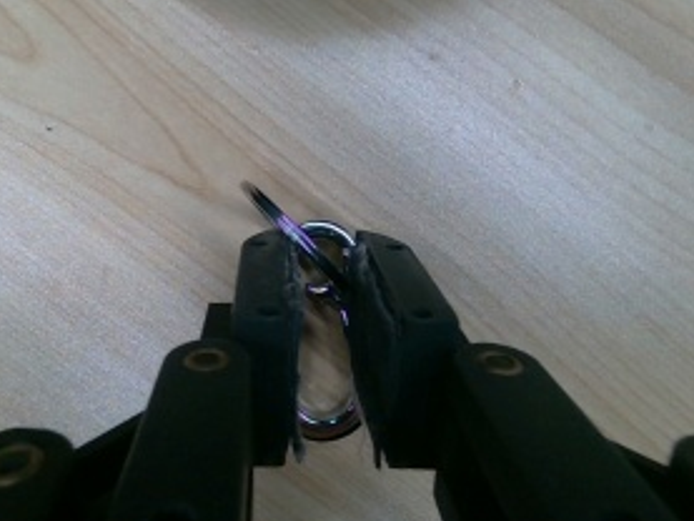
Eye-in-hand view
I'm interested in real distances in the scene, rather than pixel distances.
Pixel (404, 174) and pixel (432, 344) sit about 5.7 cm from each other.
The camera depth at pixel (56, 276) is 11.5 cm.
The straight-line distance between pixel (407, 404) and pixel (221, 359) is 2.8 cm.
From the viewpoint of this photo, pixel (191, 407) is 6.3 cm away.
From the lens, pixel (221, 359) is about 7.3 cm away.
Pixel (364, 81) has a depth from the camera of 12.5 cm.
